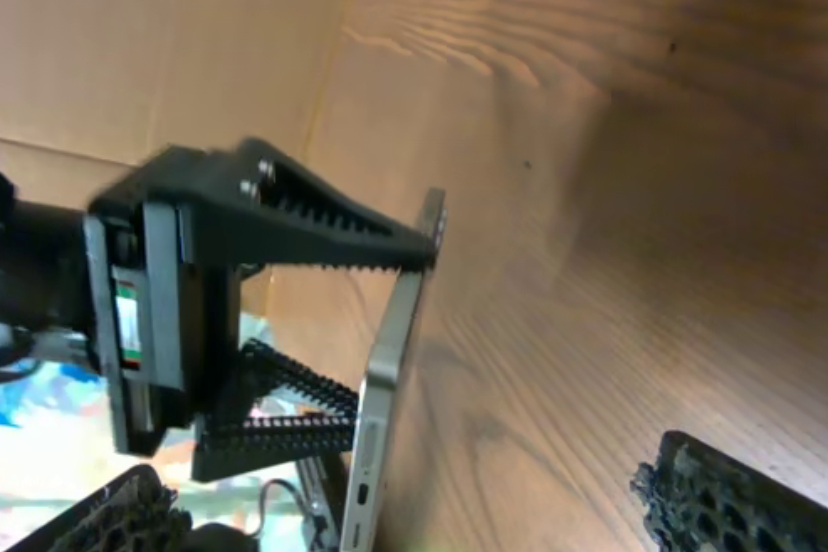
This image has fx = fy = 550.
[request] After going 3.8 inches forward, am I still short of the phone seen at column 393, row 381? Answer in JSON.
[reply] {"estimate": false}
